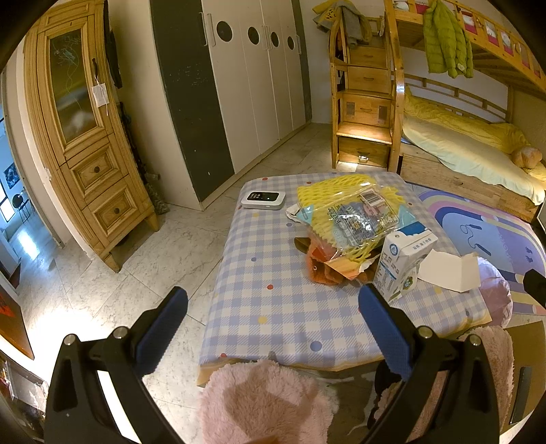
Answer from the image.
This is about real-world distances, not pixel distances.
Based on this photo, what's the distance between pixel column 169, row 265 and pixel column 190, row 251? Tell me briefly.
Looks like 5.3 inches.
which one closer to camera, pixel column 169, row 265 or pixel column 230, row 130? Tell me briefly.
Looks like pixel column 169, row 265.
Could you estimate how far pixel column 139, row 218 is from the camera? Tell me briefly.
Roughly 39.6 inches from the viewpoint.
